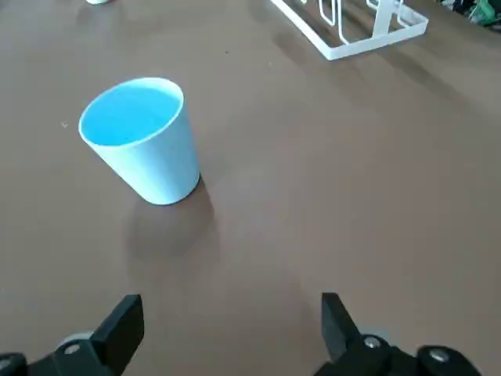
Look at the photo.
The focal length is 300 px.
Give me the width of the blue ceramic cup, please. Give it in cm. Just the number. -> 7.0
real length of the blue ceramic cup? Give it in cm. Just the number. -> 10.0
